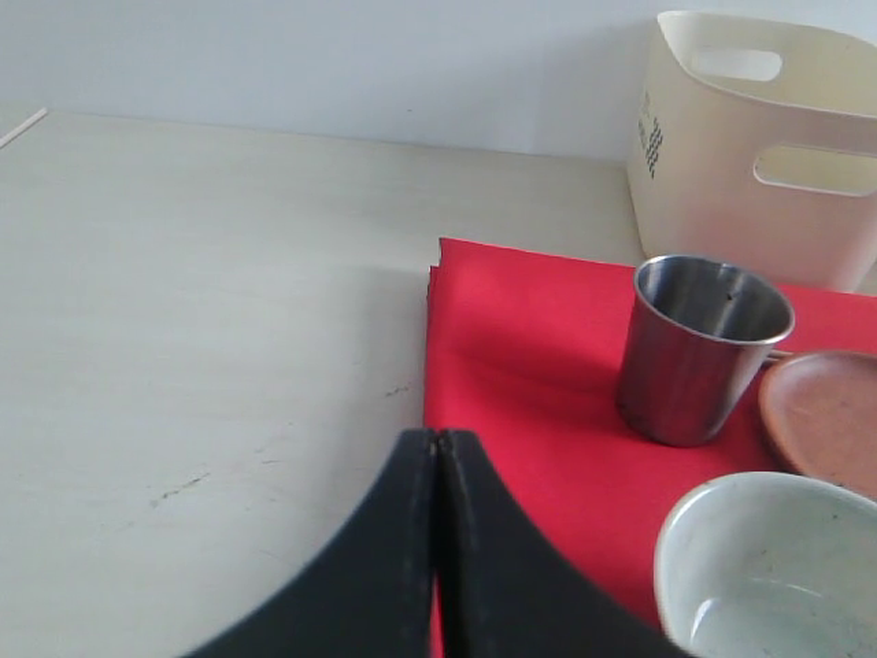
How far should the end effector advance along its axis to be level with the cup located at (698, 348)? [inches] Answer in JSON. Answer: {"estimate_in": 7.4}
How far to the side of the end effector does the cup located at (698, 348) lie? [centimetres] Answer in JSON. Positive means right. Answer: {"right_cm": 12.1}
